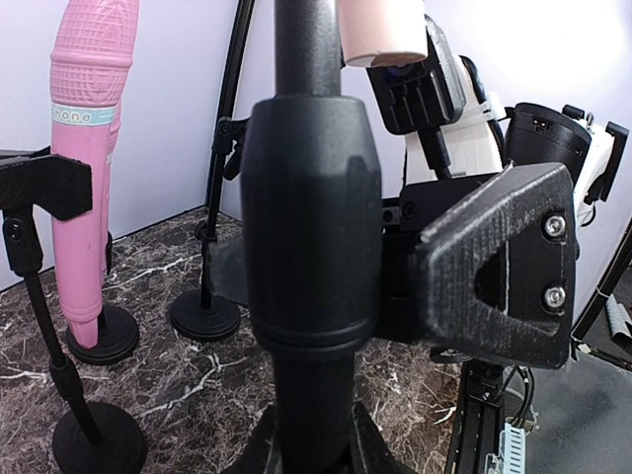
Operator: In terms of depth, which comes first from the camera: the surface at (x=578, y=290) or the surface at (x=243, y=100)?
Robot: Pretty sure it's the surface at (x=578, y=290).
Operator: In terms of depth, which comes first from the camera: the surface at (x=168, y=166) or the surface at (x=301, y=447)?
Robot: Pretty sure it's the surface at (x=301, y=447).
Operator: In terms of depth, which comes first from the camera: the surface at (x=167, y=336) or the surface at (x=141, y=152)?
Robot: Pretty sure it's the surface at (x=167, y=336).
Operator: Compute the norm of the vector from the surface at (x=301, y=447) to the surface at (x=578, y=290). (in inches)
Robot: About 31.8 in.
